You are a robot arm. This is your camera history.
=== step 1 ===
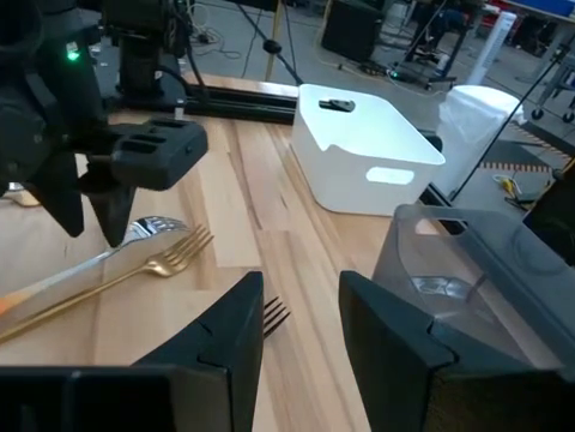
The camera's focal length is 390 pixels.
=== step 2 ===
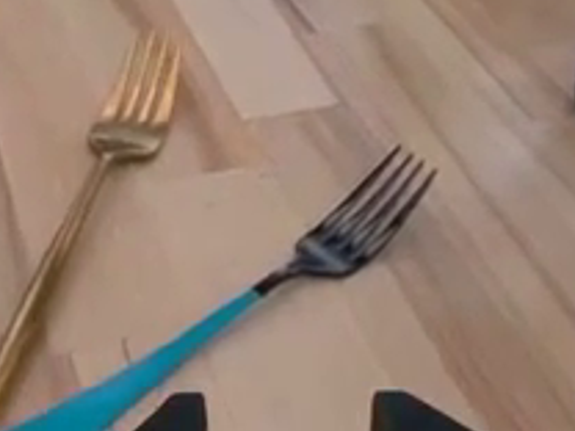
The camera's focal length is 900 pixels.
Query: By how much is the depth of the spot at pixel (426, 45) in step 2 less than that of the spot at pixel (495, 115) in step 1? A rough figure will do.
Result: 161 cm
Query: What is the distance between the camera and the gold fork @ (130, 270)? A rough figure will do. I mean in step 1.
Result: 31 cm
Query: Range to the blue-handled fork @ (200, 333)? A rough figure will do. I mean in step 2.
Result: 27 cm
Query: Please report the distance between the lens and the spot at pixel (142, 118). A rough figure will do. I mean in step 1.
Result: 52 cm
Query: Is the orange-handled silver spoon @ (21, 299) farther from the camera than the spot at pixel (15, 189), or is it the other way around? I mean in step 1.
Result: the spot at pixel (15, 189)
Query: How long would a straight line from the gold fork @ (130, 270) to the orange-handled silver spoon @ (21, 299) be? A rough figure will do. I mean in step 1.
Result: 8 cm
